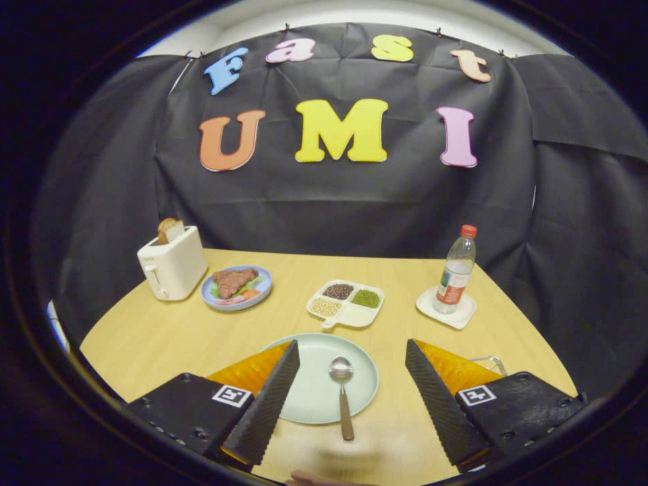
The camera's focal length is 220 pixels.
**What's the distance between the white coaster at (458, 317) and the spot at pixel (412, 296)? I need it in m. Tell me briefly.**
Around 0.14 metres.

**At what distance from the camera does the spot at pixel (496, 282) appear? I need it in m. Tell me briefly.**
Roughly 0.79 metres from the viewpoint.

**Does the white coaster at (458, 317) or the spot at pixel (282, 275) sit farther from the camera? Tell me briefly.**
That would be the spot at pixel (282, 275).

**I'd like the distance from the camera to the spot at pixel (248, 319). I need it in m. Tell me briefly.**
The spot at pixel (248, 319) sits about 0.44 metres away.

